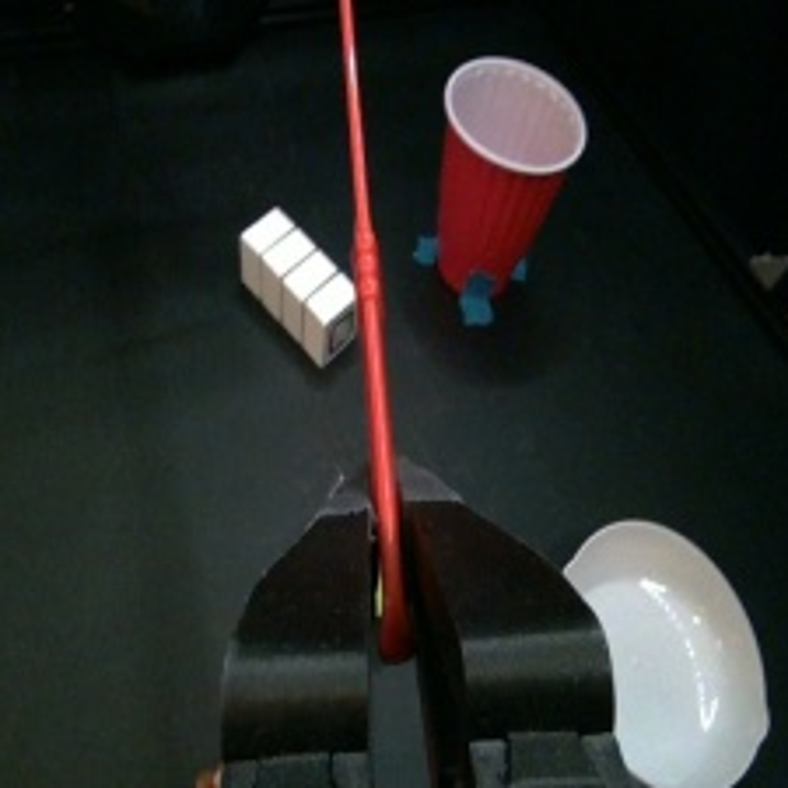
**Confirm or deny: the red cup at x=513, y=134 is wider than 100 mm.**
Nope.

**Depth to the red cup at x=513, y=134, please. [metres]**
0.432 m.

